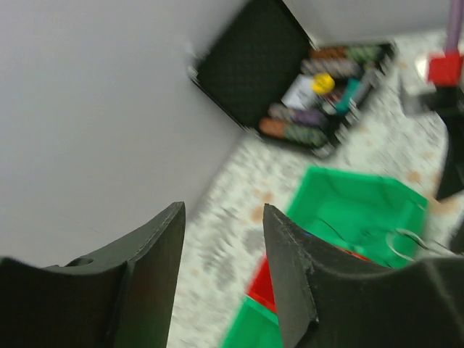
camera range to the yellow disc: 655 millimetres
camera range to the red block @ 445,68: 194 millimetres
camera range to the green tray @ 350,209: 492 millimetres
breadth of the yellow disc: 50 millimetres
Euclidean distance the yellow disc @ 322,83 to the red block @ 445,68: 489 millimetres
